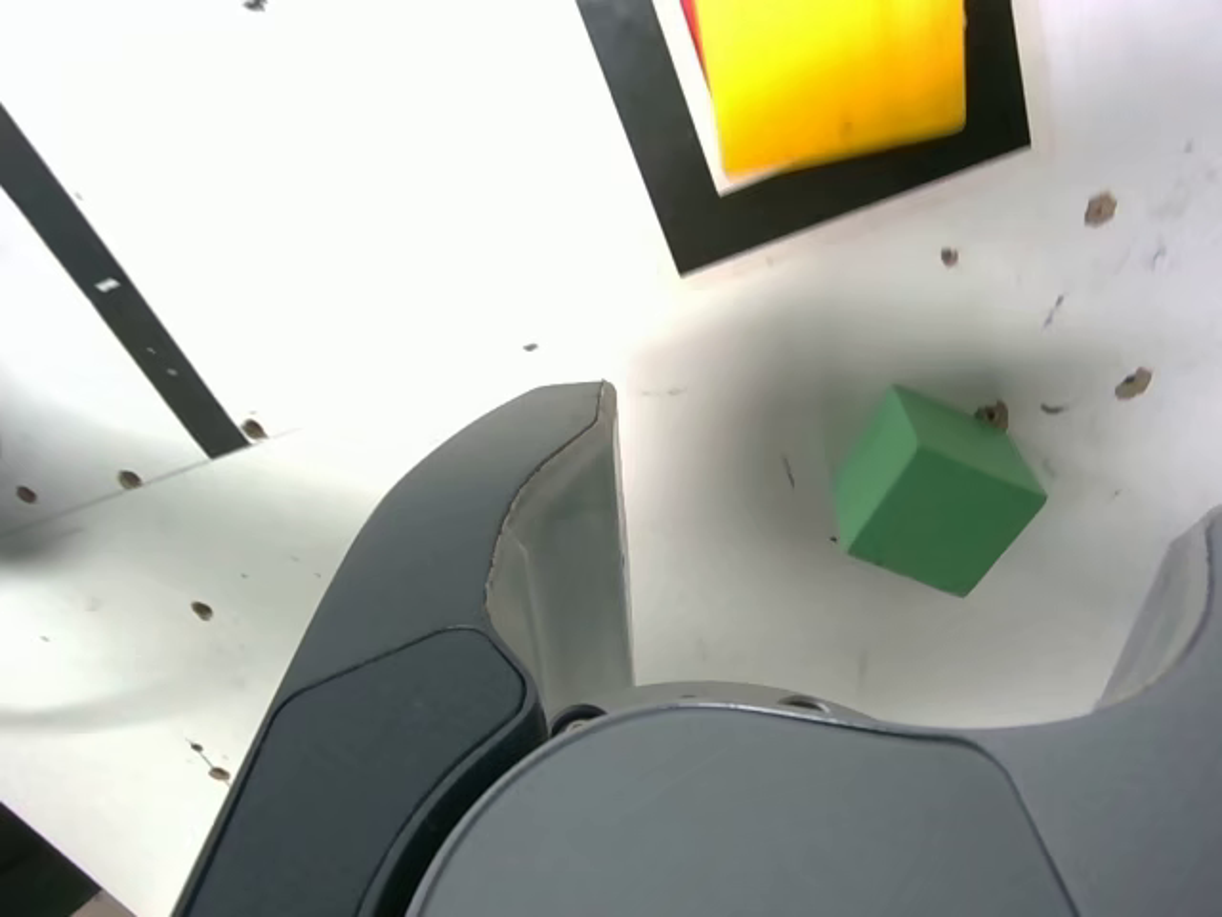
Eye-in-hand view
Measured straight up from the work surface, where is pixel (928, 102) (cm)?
8.1
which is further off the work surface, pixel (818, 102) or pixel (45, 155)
pixel (818, 102)
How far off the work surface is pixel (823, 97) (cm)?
8.1
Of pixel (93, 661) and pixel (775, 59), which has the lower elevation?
pixel (93, 661)
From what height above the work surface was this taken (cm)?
22.0
